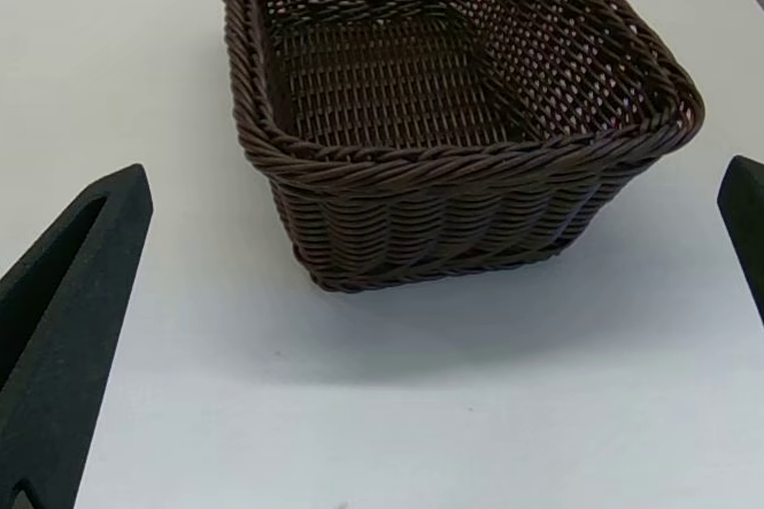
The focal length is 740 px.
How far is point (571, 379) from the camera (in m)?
0.34
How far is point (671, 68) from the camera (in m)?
0.36
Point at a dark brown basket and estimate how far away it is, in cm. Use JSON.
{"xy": [463, 92], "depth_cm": 50.0}
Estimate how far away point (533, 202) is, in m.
0.33
